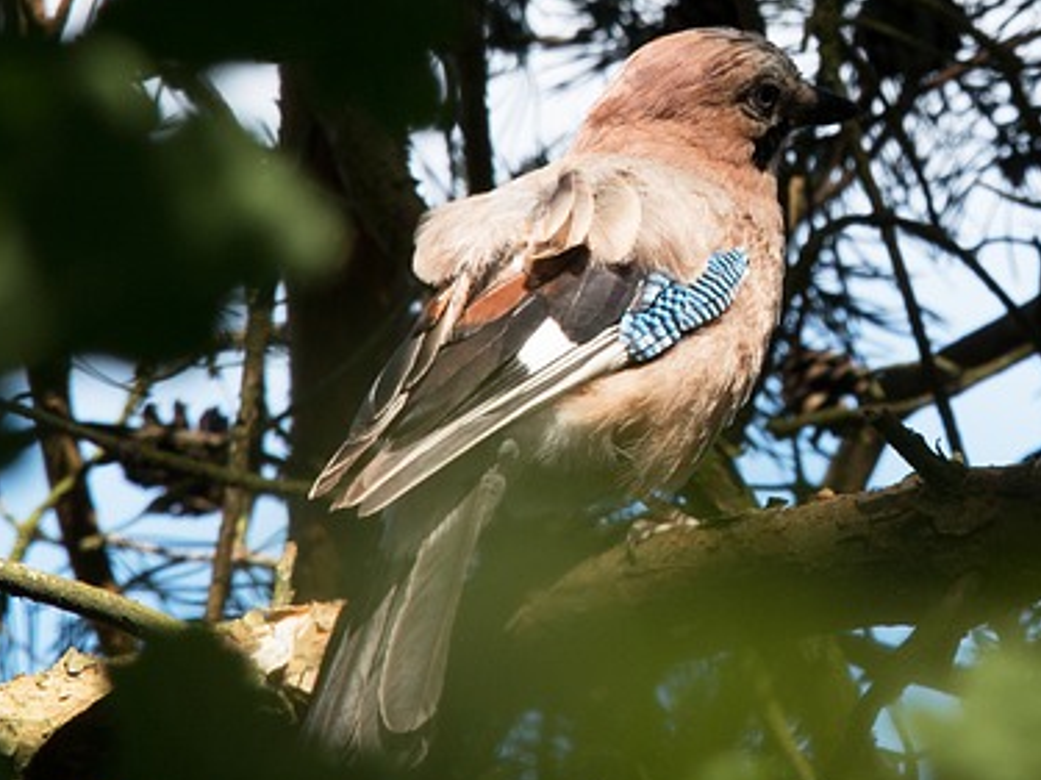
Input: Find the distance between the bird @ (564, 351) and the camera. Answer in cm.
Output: 123.8
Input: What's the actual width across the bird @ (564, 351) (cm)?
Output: 13.3
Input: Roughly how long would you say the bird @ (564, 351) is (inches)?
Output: 12.2
